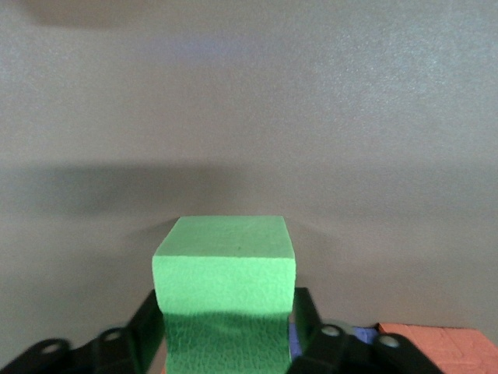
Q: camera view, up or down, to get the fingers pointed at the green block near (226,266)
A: up
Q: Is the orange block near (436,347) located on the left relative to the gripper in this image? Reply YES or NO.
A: NO
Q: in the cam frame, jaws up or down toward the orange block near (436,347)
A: down
